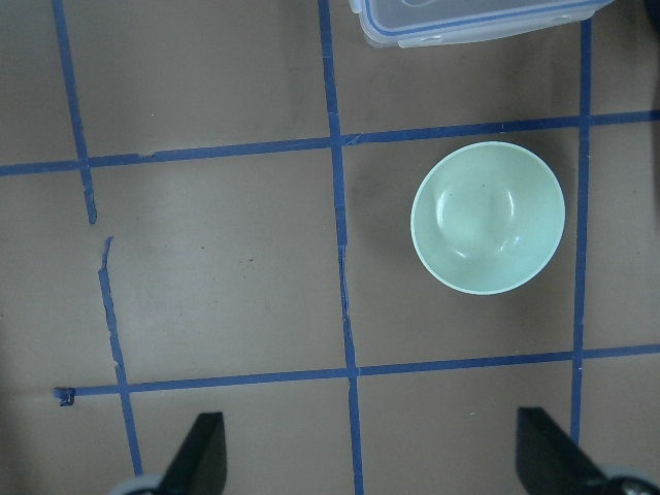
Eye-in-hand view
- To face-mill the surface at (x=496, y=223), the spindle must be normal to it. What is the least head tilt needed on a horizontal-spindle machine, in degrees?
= 76
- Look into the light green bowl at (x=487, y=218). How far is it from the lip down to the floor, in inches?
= 2.0
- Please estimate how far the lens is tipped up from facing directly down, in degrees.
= 12
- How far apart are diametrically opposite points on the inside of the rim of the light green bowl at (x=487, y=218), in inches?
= 5.0
